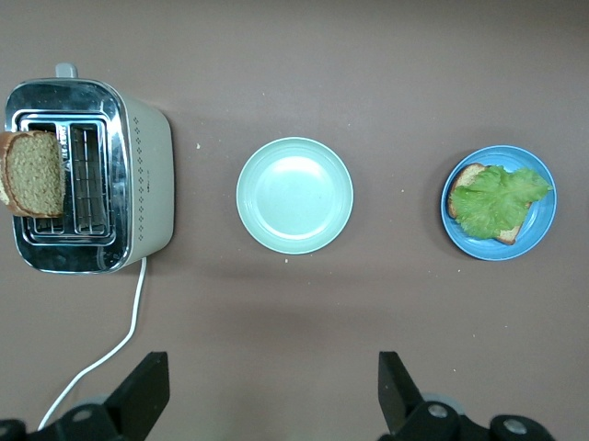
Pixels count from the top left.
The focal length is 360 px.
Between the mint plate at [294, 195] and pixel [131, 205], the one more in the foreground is pixel [131, 205].
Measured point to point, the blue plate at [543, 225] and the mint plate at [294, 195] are 17.0 inches apart.
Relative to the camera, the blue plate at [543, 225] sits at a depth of 23.9 inches.
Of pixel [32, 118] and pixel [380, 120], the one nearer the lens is pixel [32, 118].
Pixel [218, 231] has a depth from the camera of 25.1 inches.
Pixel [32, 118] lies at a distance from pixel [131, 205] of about 6.2 inches.
